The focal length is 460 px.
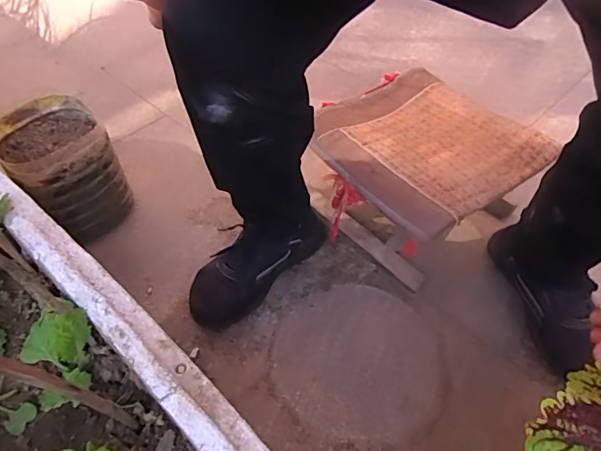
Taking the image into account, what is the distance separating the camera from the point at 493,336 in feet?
2.19

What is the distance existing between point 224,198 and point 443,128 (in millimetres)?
404

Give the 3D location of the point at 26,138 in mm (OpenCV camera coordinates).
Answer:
(-441, -140, 736)

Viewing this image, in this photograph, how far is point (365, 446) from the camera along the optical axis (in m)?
0.57

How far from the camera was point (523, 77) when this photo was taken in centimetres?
110.3

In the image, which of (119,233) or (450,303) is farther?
(119,233)

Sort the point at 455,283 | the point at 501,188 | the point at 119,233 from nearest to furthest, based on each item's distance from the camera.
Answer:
the point at 501,188
the point at 455,283
the point at 119,233

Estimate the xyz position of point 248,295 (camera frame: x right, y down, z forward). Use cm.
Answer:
(-7.7, 10.3, 68.1)

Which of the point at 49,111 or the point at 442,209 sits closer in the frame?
the point at 442,209

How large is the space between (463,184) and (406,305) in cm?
19.5

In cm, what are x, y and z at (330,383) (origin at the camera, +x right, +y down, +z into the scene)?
(3.9, 21.1, 62.4)

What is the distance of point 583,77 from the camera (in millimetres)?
1068

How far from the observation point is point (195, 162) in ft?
3.07

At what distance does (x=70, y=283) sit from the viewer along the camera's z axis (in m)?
0.36

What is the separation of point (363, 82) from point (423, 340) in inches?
27.41

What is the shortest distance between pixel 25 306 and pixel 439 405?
1.625 feet

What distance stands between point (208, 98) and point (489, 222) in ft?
1.84

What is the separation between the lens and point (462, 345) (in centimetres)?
65.9

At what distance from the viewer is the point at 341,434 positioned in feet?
1.91

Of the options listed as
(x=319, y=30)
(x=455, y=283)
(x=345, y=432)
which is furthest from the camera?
(x=455, y=283)

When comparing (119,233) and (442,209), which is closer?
(442,209)

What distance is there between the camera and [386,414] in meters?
0.60

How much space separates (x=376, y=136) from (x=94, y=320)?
19.52 inches
